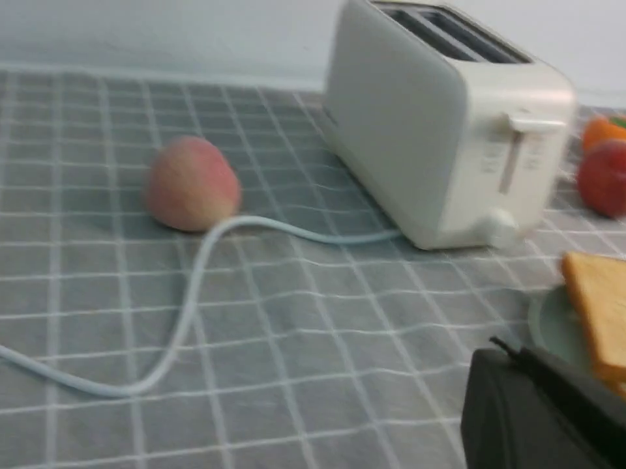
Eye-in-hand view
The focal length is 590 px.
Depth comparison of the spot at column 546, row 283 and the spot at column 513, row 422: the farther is the spot at column 546, row 283.
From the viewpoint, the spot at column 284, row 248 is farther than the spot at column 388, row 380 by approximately 9.2 cm.
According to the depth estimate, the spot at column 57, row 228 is 44.6 cm from the camera.
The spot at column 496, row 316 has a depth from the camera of 50.4 cm.
